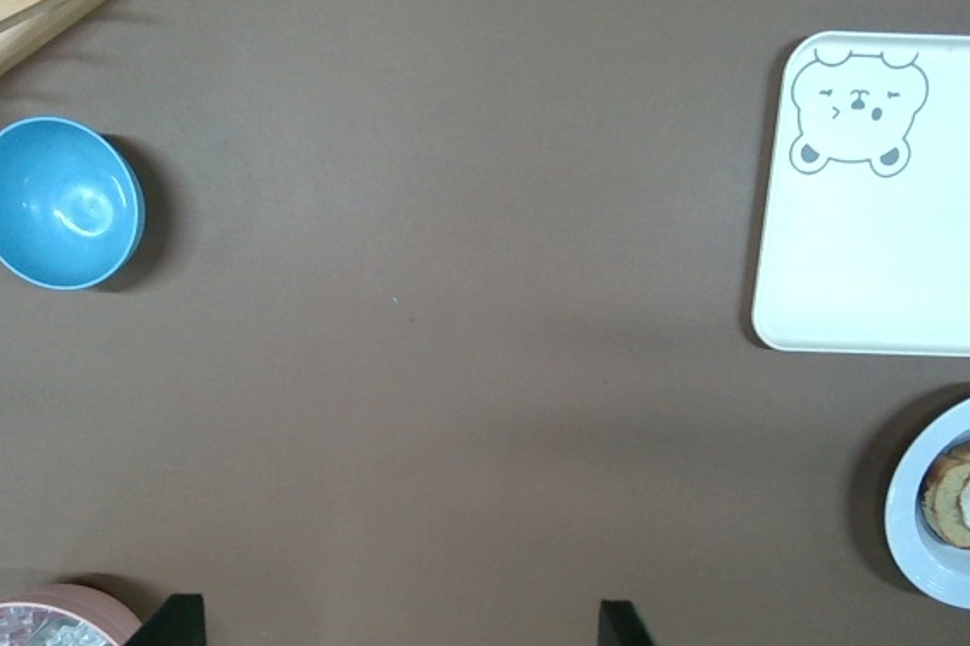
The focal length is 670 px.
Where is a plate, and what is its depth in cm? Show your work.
Position in the image: (874, 264)
Endpoints: (871, 351), (881, 34)
Size in pixels = sqrt((881 - 871)**2 + (351 - 34)**2) = 317 px
True size ~ 26.8 cm
Depth = focal length * true size / size in pixels = 670 * 26.8 / 317 = 56.6 cm
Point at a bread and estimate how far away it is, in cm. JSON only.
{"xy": [958, 479], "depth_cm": 60.6}
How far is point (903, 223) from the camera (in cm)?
58.3
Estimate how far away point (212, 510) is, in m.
0.643
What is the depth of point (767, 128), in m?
0.569
